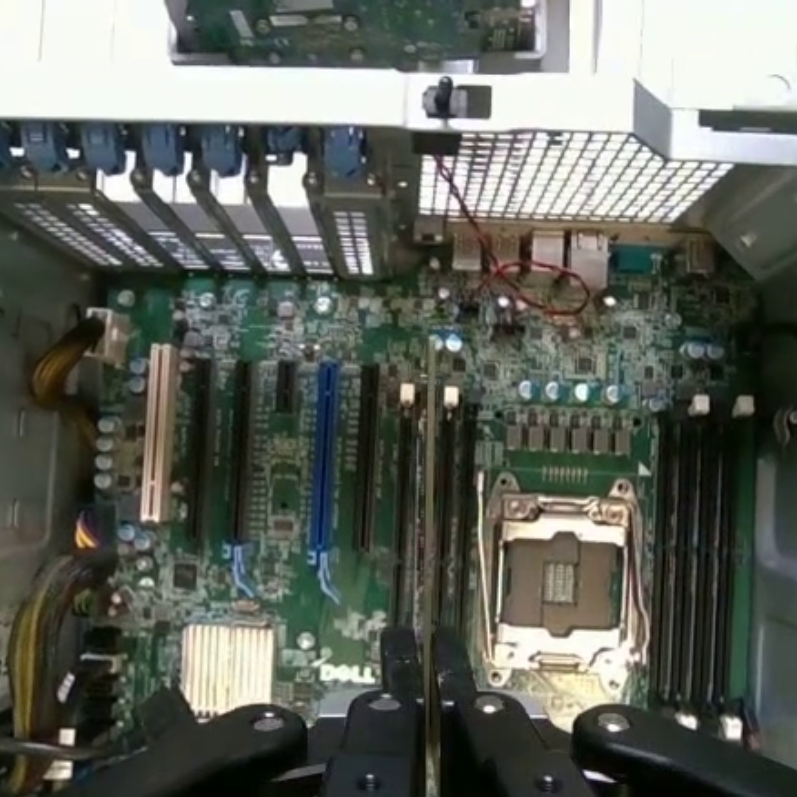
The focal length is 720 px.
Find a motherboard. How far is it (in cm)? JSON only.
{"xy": [335, 463], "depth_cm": 35.1}
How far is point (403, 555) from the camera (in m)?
0.344
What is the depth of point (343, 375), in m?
0.354
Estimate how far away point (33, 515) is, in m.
0.315
